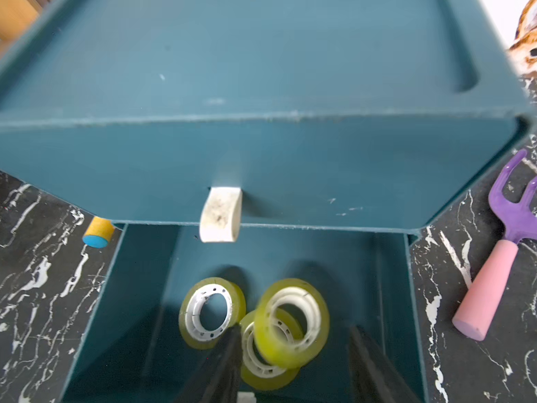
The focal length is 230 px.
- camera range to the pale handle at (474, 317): 21.1 centimeters.
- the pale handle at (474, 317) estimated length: 10.3 centimeters.
